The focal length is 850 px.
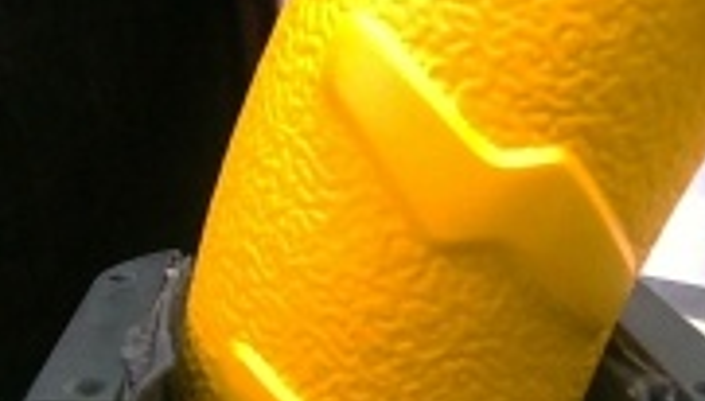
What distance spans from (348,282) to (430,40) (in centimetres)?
2.0

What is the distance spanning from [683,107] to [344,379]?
34 mm

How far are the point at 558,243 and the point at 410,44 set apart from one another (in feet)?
0.062

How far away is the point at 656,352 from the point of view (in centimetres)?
7.9

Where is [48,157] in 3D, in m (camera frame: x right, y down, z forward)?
(-0.422, -0.059, 1.152)

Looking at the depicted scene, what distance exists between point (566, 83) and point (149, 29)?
4.071ft

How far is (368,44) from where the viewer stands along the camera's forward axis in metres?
0.066

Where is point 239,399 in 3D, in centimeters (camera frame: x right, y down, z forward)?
(-1.0, 1.8, 7.3)

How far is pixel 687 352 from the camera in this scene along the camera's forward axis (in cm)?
8.0

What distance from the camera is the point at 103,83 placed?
1192mm

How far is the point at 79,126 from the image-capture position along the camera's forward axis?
3.860 feet

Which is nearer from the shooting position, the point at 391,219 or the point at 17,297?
the point at 391,219

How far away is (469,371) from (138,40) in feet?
4.023

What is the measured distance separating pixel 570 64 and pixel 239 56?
53.54 inches

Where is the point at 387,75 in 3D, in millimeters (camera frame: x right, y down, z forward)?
(2, -9, 65)

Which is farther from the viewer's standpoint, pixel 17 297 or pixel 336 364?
pixel 17 297

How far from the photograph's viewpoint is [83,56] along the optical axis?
1.165 metres

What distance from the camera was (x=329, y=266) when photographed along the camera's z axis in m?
0.068

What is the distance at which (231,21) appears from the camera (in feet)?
4.474

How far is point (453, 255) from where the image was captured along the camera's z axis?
0.066 m
